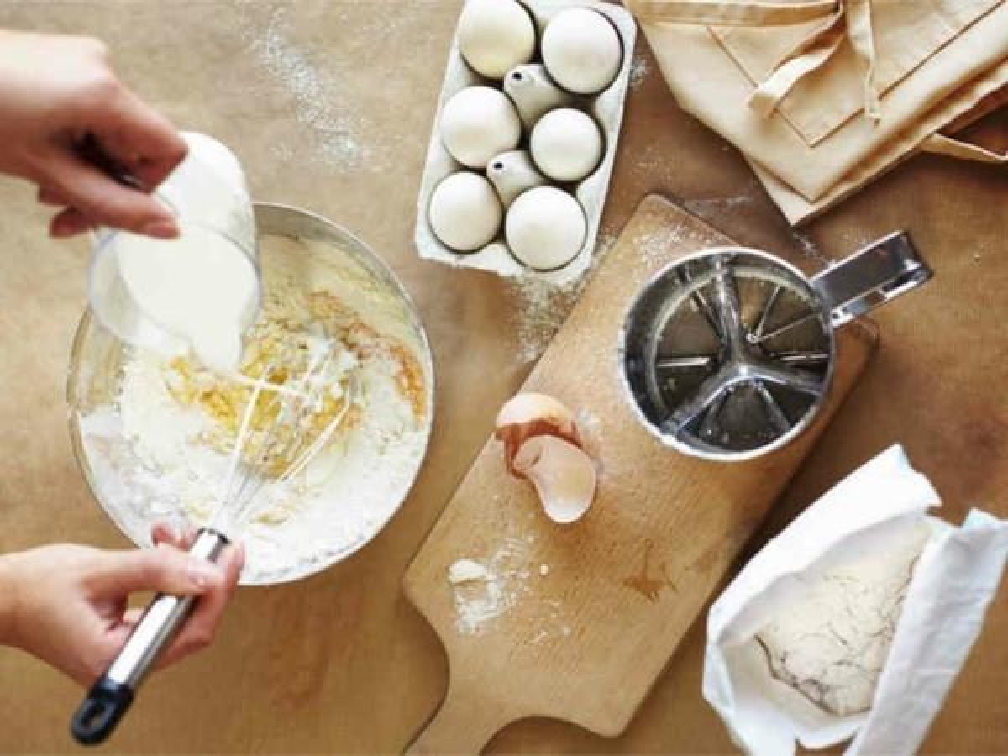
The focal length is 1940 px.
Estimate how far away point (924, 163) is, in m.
1.055
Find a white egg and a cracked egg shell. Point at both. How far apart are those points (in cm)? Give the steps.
White egg: pixel (582, 51), depth ≈ 100.8 cm
Cracked egg shell: pixel (558, 476), depth ≈ 103.7 cm
Gap across the image ≈ 22.3 cm
Depth gap = 103.7 − 100.8 = 2.9 cm
Total distance = √(gap across the image² + depth gap²) = √(22.3² + 2.9²) = 22.5 cm
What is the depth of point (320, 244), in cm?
106.0
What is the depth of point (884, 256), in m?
0.969
